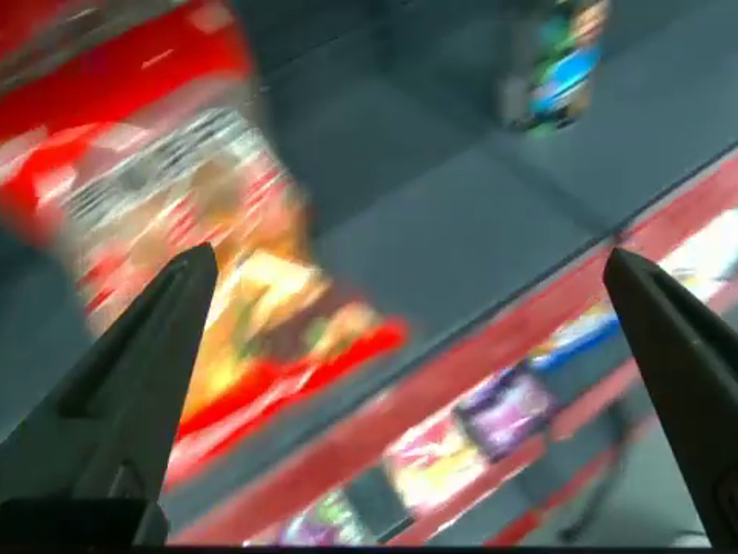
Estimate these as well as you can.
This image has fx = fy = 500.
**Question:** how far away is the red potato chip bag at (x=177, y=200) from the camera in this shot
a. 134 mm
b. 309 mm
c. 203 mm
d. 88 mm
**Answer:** b.

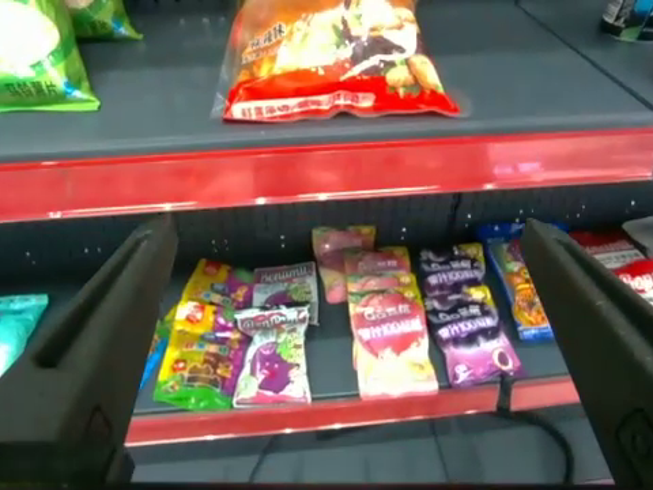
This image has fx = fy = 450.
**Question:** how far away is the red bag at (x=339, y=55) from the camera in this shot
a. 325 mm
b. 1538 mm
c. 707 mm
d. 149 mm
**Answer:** a.

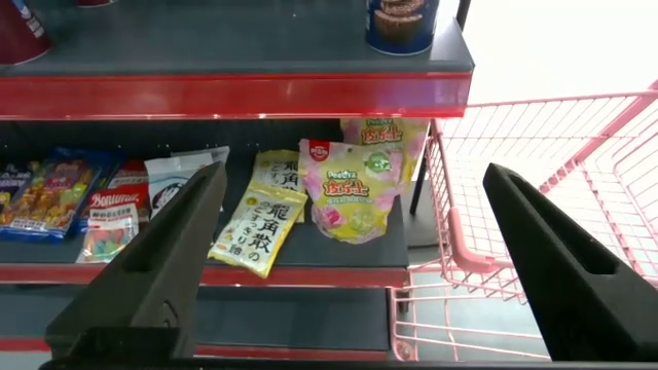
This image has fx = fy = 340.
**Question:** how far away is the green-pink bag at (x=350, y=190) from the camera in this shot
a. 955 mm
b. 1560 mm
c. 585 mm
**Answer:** c.

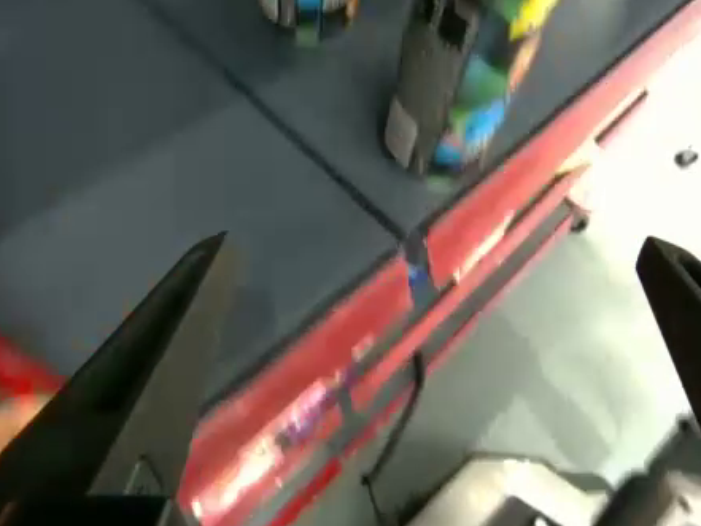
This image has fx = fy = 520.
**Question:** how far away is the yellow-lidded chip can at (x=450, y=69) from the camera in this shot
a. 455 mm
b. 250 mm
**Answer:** b.

